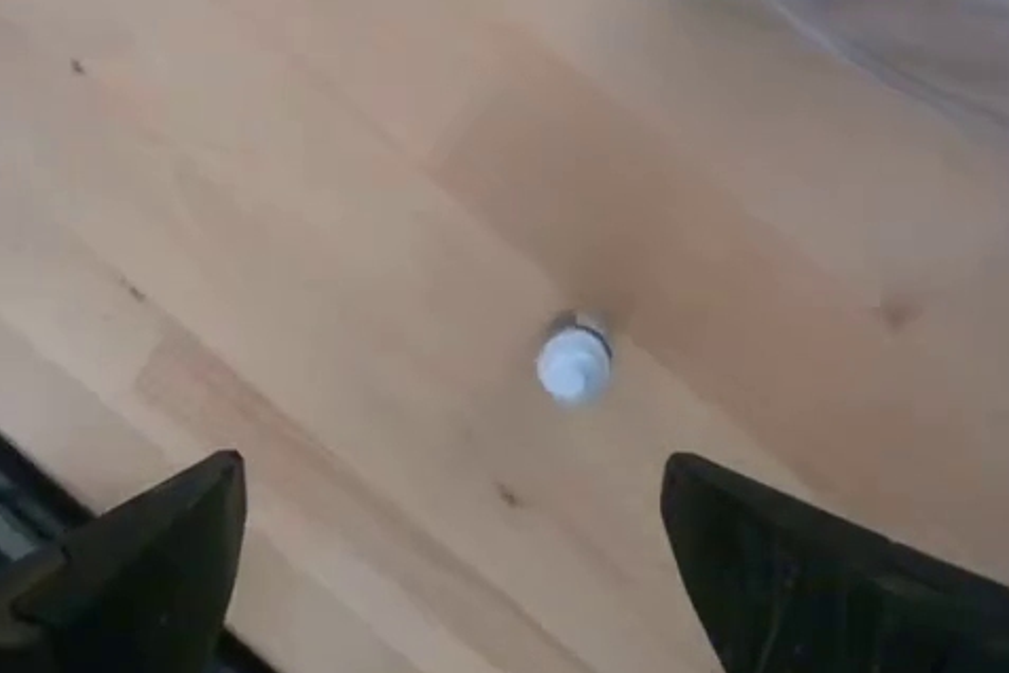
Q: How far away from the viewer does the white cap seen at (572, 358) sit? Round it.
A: approximately 0.16 m
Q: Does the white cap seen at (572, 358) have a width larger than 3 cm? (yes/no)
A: no
